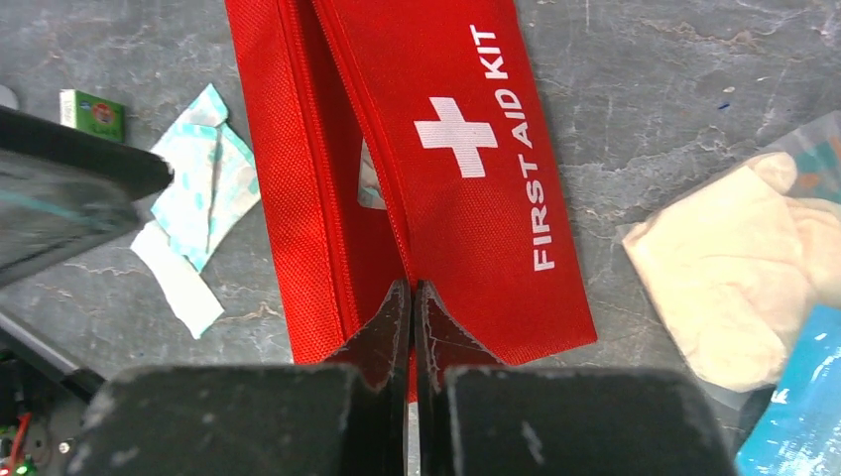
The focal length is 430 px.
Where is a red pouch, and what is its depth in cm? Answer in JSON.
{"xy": [401, 73], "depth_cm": 16.3}
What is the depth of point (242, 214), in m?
0.276
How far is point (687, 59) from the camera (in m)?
0.192
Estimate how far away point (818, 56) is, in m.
0.176
